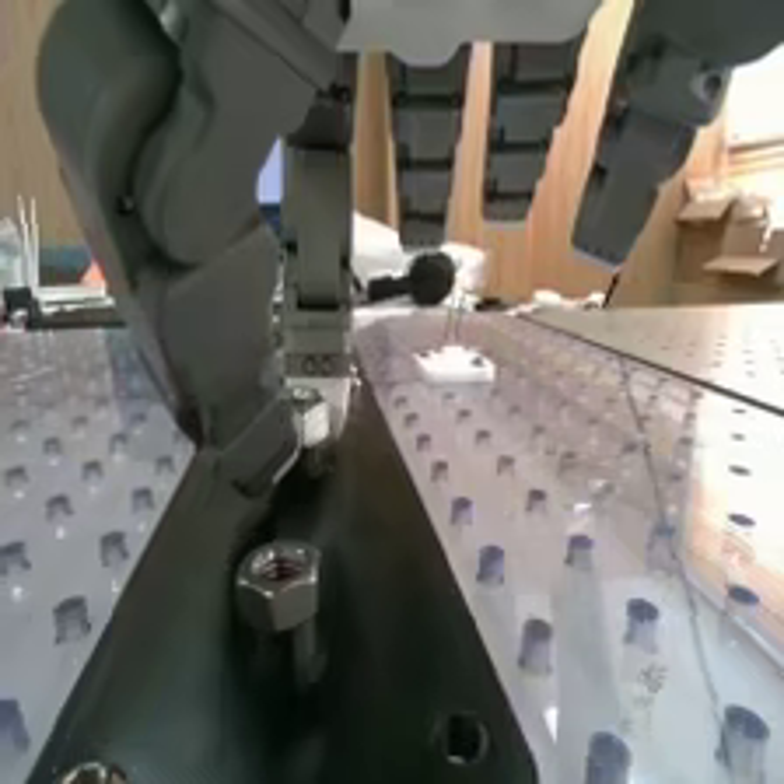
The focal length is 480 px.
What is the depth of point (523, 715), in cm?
8.3
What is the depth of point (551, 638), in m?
0.10
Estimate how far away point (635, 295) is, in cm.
299.6
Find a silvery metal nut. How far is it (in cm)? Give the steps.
Location: (278, 582)
Edge pixels: (239, 588), (316, 588)
Size in the image = 316 - 239 = 77 px
Physical size ≈ 1.2 cm
Distance = focal length * physical size / size in the image = 480 * 1.2 / 77 = 7.5 cm
